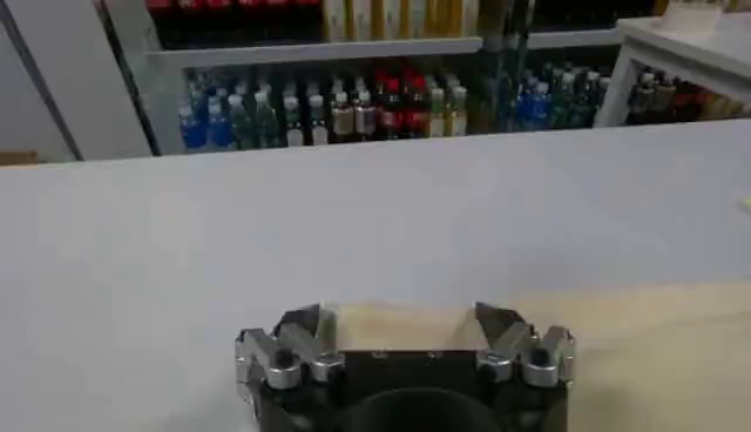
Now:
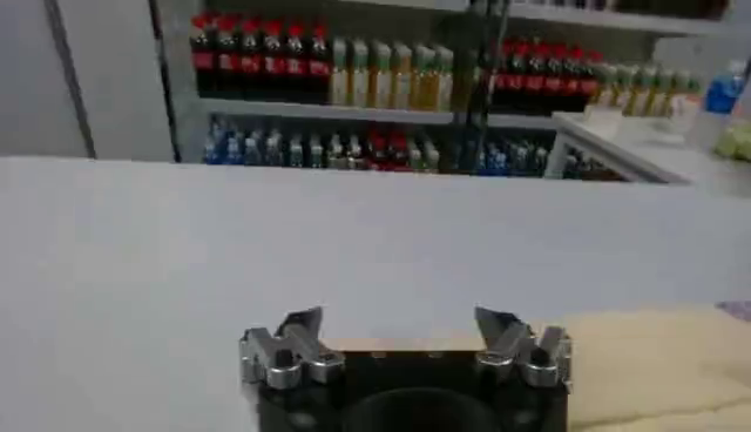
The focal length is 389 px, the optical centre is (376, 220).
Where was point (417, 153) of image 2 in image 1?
[439, 92]
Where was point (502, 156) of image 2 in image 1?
[543, 86]
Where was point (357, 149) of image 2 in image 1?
[365, 96]
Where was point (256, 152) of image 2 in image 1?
[243, 112]
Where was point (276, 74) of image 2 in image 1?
[253, 7]
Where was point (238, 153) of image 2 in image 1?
[222, 115]
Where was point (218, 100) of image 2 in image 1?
[187, 51]
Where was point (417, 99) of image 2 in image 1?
[435, 22]
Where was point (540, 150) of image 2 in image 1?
[590, 73]
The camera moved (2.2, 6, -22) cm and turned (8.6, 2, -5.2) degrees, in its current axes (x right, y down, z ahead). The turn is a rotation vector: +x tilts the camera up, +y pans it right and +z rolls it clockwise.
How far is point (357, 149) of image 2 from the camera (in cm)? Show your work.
In image 1: (365, 96)
Lens distortion: small
Corrected for the turn = (365, 96) rotated by (-8.6, -2, 5.2) degrees = (360, 157)
Disparity in y = 157 − 149 = 8 px, too small to triangulate
Depth ≈ 139.1 cm
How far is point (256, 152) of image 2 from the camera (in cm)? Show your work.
In image 1: (243, 112)
Lens distortion: small
Corrected for the turn = (243, 112) rotated by (-8.6, -2, 5.2) degrees = (240, 160)
Disparity in x = 240 − 256 = -16 px
Pixels from centre = 240 − 376 = -136 px
Depth = (focal length × move right − pixels from centre × move ahead) / disparity = (389 × 2.2 − (-136) × (-22)) / (-16) = (855.8 − 2992) / (-16) = -2136.2 / (-16) = 133.5 cm
